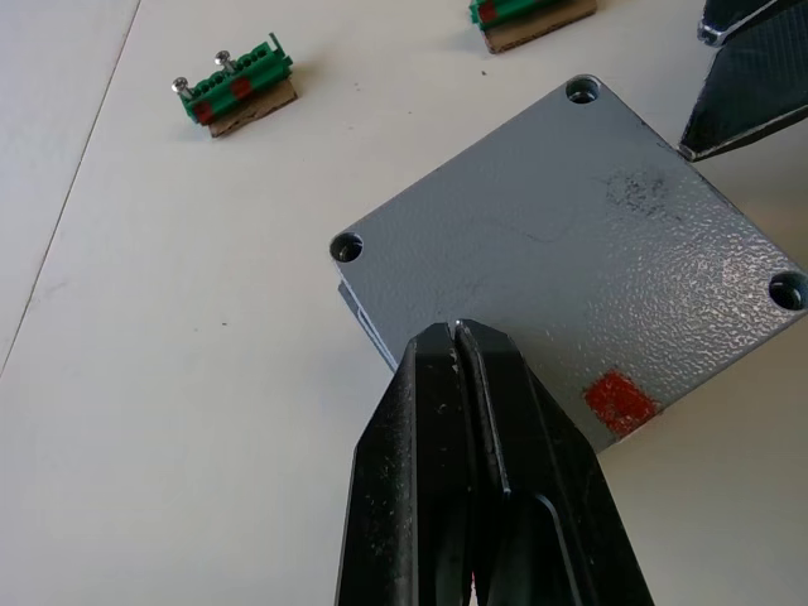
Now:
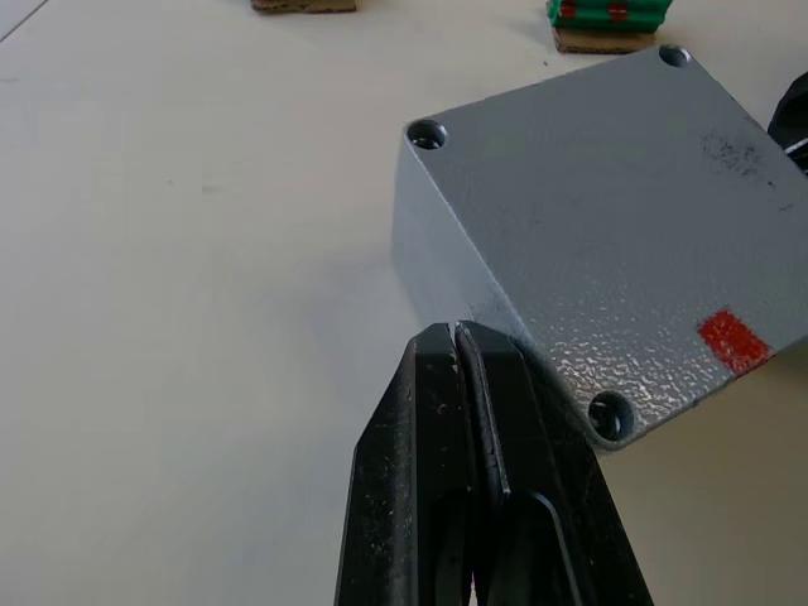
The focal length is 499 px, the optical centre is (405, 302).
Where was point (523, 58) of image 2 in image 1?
[463, 75]
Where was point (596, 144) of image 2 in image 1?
[498, 247]
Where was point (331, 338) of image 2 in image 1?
[362, 428]
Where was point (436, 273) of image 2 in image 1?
hidden
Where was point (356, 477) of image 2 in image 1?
on the gripper
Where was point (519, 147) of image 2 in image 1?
[430, 277]
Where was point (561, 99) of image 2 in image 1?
[458, 209]
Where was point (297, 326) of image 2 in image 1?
[332, 426]
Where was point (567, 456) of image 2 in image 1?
on the gripper
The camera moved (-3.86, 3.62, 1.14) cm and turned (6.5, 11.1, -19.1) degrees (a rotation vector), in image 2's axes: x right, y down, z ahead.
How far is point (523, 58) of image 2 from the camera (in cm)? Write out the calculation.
Match in image 1: (463, 75)
Lens distortion: small
With the camera's turn undone = (463, 75) rotated by (-6.5, -11.1, 19.1) degrees = (425, 156)
Parallax in x = 425 − 523 = -98 px
Pixels from centre = 425 − 405 = 20 px
Depth = (focal length × move right − pixels from centre × move ahead) / parallax = (499 × (-3.86) − 20 × 1.14) / (-98) = (-1926.14 − 22.8) / (-98) = -1948.94 / (-98) = 19.9 cm
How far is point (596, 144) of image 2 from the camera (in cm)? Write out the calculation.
Match in image 1: (498, 247)
Lens distortion: small
With the camera's turn undone = (498, 247) rotated by (-6.5, -11.1, 19.1) degrees = (405, 320)
Parallax in x = 405 − 596 = -191 px
Pixels from centre = 405 − 405 = 0 px
Depth = (focal length × move right − pixels from centre × move ahead) / parallax = (499 × (-3.86) − 0 × 1.14) / (-191) = (-1926.14 − 0) / (-191) = -1926.14 / (-191) = 10.1 cm
